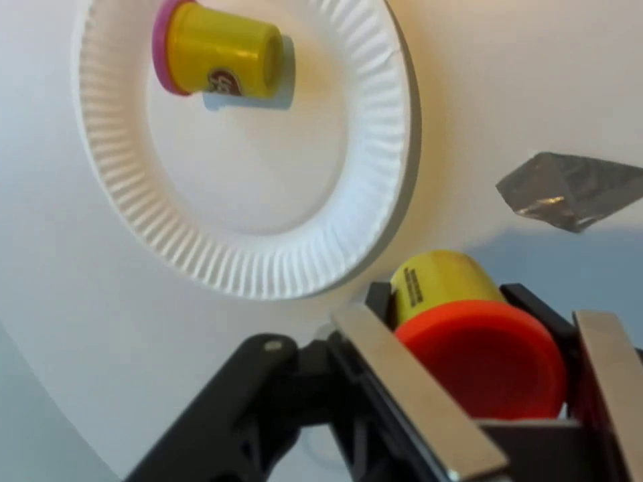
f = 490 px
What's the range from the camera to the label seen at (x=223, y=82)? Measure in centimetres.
The distance from the camera to the label seen at (x=223, y=82) is 26.3 cm.
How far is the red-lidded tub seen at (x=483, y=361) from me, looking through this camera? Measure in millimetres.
The range from the camera to the red-lidded tub seen at (x=483, y=361) is 120 mm.
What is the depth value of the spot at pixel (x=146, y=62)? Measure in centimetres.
The depth of the spot at pixel (x=146, y=62) is 31.8 cm.
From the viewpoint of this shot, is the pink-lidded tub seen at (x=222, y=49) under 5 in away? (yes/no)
No
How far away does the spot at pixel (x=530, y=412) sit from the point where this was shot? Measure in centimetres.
The camera sees the spot at pixel (x=530, y=412) at a depth of 12.4 cm.
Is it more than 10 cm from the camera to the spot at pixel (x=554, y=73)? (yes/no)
Yes
